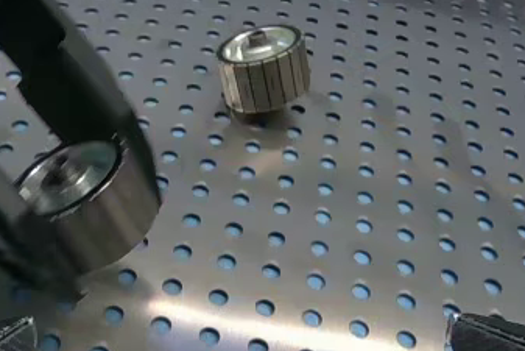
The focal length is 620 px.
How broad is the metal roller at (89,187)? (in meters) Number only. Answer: 0.032
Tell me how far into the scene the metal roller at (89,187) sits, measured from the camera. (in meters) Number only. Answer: 0.180
